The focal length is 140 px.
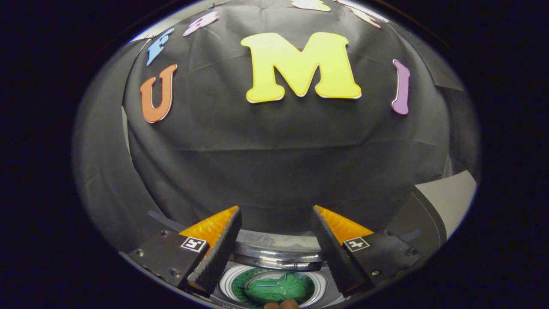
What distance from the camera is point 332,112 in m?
0.347

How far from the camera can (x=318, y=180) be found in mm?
442

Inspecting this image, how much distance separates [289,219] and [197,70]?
73.0 centimetres

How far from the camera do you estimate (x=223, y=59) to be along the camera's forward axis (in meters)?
0.285

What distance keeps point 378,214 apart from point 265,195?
0.534 meters

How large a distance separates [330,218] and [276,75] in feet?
1.240

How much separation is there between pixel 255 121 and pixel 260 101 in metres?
0.067

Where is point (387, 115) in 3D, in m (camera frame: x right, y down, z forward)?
(0.359, -0.154, 0.327)

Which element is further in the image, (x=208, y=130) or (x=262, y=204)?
(x=262, y=204)

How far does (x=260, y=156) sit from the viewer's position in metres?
0.426

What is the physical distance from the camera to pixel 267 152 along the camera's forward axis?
41.9cm

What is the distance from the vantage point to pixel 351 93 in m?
0.308

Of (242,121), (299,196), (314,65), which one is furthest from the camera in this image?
(299,196)

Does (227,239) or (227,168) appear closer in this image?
(227,239)

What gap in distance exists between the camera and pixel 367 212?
467 millimetres

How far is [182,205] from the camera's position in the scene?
56.2cm

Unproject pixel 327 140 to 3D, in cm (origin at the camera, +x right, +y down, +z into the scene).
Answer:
(14.1, -5.2, 38.4)

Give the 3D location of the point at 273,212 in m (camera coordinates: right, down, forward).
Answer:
(-0.018, 0.253, 0.507)

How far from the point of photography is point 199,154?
0.441 meters

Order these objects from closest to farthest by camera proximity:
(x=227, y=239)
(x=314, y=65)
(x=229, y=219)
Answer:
(x=227, y=239), (x=229, y=219), (x=314, y=65)

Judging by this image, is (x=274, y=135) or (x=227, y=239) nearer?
(x=227, y=239)

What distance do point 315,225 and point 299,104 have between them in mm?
328

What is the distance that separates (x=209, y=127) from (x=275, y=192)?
33.8 centimetres
